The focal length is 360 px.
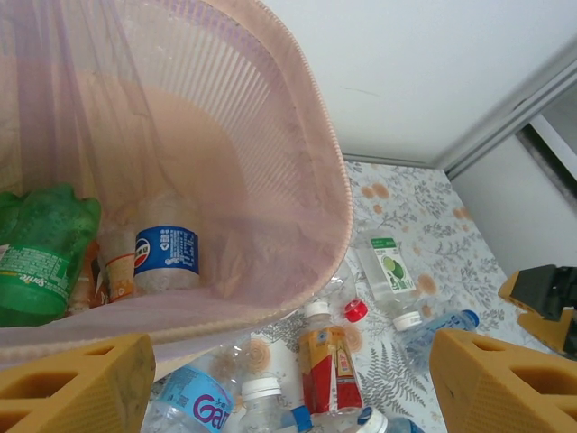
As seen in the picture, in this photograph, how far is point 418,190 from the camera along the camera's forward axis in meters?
0.78

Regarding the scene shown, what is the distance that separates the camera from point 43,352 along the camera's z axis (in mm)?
86

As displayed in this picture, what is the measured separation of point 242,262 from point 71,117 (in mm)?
193

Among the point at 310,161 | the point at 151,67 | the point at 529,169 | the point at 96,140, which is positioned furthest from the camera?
the point at 529,169

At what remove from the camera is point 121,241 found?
0.36 metres

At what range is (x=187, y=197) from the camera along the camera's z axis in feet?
1.18

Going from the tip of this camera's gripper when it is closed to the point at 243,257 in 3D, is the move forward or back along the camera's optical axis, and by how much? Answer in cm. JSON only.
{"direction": "forward", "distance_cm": 16.2}

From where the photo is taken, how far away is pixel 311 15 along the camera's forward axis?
1.593 feet

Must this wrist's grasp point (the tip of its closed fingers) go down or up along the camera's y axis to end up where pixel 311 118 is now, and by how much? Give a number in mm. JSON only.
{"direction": "up", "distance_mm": 93}

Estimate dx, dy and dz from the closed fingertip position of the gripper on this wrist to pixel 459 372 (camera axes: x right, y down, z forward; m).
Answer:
(0.037, 0.000, -0.015)

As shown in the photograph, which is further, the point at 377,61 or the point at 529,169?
the point at 529,169

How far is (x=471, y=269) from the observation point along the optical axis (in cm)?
71.5

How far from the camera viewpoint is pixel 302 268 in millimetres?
167

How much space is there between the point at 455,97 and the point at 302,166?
0.68 meters

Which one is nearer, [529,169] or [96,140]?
[96,140]

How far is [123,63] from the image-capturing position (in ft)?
0.89

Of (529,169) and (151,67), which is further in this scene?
(529,169)

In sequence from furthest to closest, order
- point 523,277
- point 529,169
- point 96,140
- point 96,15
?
point 529,169 > point 523,277 > point 96,140 > point 96,15

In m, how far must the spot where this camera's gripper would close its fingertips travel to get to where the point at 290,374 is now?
0.37

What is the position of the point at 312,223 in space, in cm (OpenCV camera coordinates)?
(1.5, 0.3, 18.8)

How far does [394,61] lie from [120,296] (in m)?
0.56

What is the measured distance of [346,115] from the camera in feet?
2.26

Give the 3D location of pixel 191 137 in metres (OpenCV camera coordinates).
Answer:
(-0.083, -0.071, 0.317)

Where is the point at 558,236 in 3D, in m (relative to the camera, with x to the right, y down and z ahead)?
(0.614, 0.045, 0.788)

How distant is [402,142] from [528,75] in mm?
288

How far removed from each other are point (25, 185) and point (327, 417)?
38.6 centimetres

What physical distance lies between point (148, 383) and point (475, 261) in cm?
78.1
